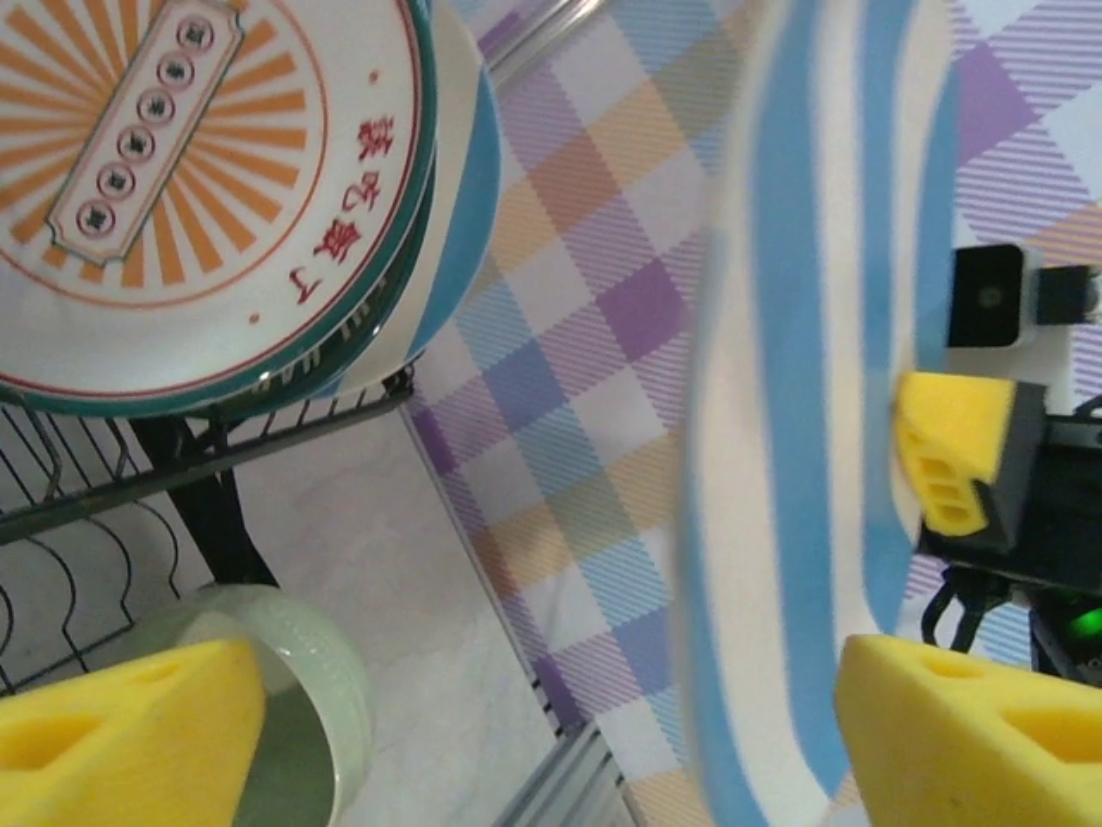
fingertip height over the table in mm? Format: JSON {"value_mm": 398}
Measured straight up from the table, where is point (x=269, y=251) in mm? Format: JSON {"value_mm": 317}
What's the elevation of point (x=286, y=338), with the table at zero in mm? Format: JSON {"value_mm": 315}
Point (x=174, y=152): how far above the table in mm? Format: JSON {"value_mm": 306}
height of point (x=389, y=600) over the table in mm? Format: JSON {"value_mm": 0}
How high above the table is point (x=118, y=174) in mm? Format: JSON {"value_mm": 289}
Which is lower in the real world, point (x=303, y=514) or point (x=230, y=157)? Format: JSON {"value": "point (x=303, y=514)"}
